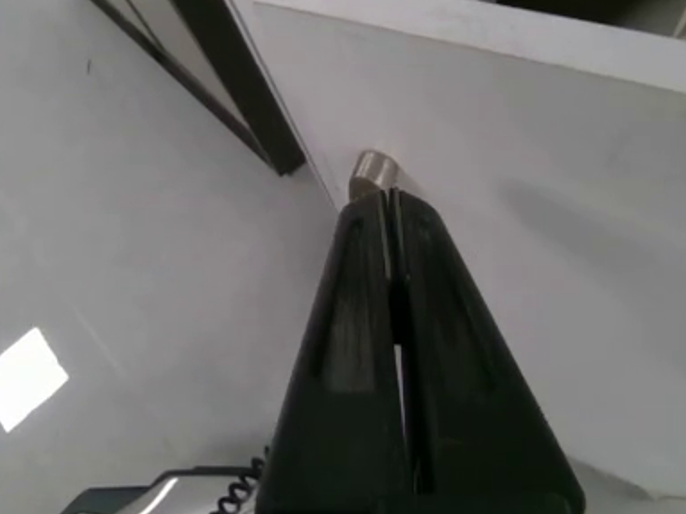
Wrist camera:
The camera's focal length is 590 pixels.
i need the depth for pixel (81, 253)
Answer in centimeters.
106.0 centimeters

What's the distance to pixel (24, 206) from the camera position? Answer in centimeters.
111.0 centimeters

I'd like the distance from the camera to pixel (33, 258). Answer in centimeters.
106.8 centimeters

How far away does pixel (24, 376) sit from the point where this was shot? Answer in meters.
0.987 meters

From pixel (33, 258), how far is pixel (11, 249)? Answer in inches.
2.0 inches

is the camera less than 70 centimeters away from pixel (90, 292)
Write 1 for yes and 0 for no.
0

